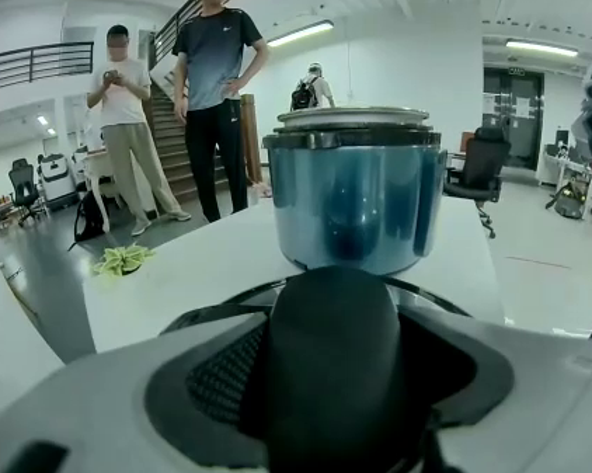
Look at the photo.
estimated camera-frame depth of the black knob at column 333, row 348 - 8.5 centimeters
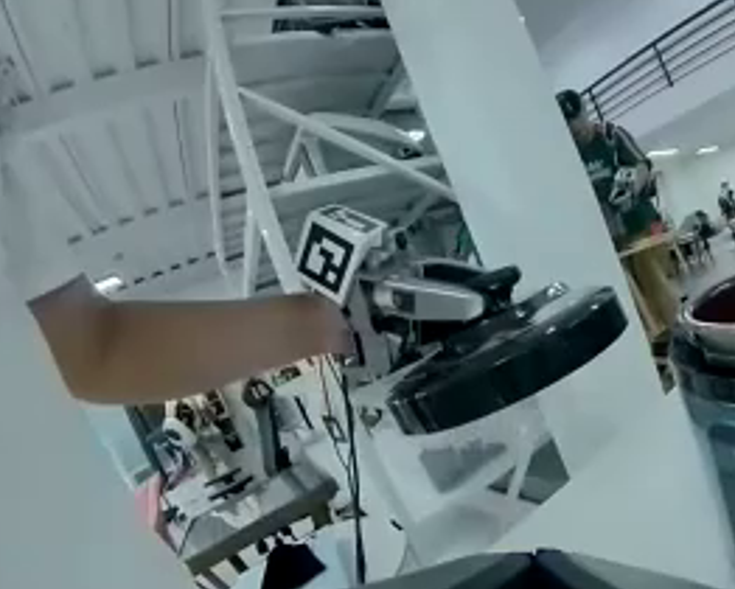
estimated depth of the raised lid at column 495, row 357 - 29.1 centimeters
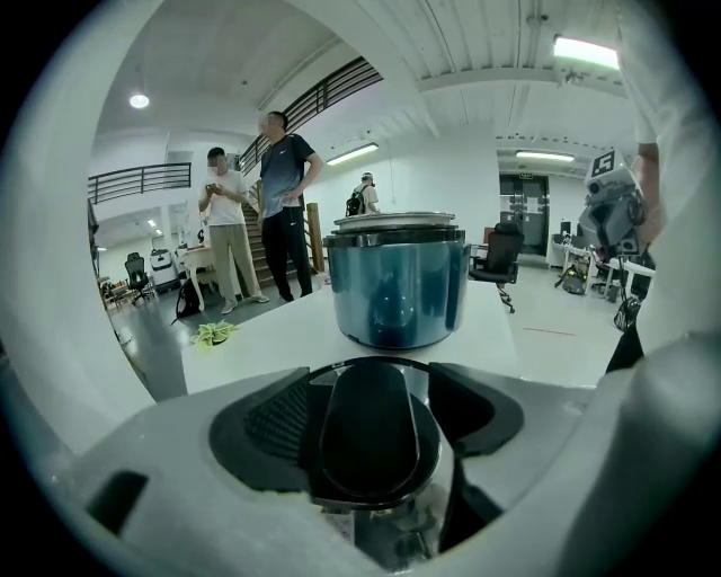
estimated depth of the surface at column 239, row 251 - 160.2 centimeters
